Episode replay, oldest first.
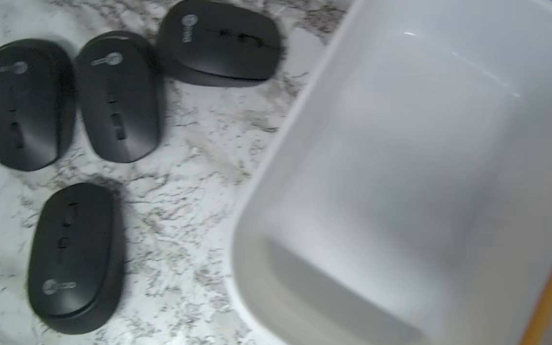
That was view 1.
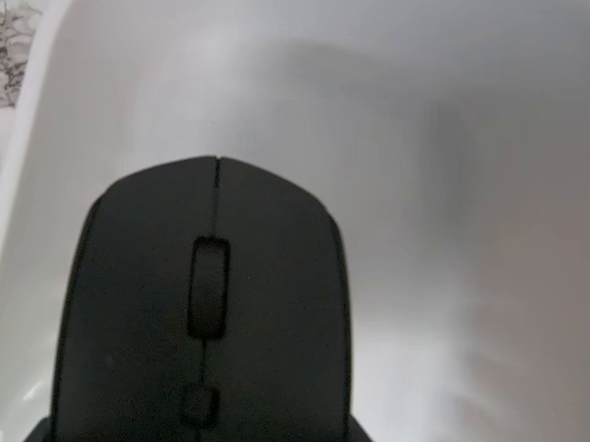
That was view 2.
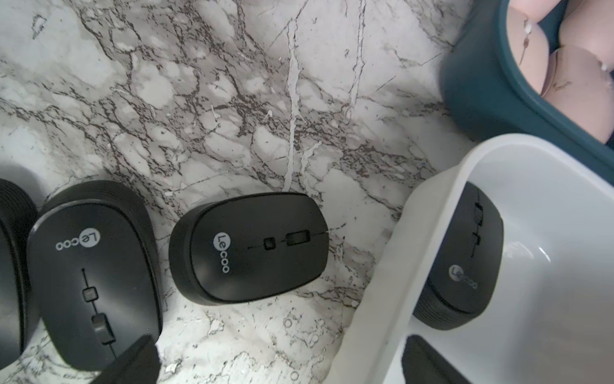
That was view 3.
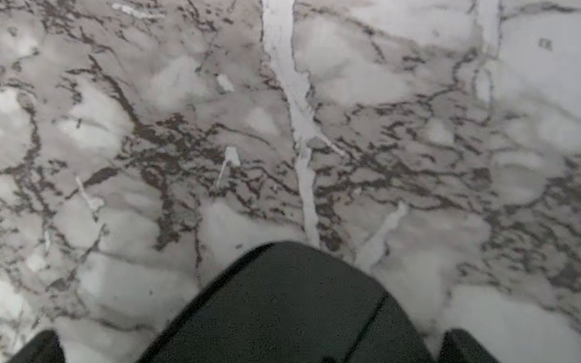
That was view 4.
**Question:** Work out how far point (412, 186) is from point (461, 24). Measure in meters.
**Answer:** 0.037

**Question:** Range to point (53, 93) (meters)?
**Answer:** 0.112

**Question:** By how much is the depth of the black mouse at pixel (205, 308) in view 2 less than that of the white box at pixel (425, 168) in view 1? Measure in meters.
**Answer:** 0.170

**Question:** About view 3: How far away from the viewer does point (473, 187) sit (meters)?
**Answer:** 0.203

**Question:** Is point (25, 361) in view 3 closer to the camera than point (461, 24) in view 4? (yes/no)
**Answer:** no

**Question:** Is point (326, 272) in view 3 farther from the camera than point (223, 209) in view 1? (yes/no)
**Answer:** no

